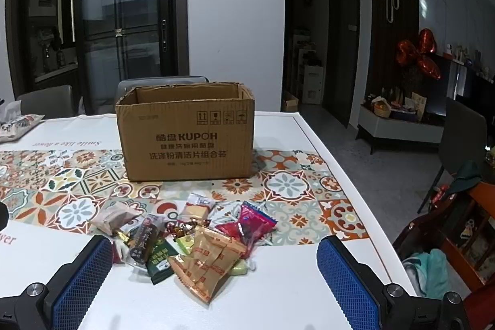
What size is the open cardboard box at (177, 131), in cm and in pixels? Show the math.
Physical size ≈ 23.0 cm
Endpoints: (119, 135), (253, 128)
Size in the image = sqrt((253 - 119)^2 + (135 - 128)^2) = 134 px
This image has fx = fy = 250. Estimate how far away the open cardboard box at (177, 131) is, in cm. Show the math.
Depth = focal length * physical size / size in the image = 250 * 23.0 / 134 = 42.9 cm
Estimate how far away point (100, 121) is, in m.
0.793
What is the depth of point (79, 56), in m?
1.546
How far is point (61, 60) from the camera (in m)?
2.768
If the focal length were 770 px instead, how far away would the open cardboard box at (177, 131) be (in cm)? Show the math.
Depth = focal length * physical size / size in the image = 770 * 23.0 / 134 = 132.2 cm
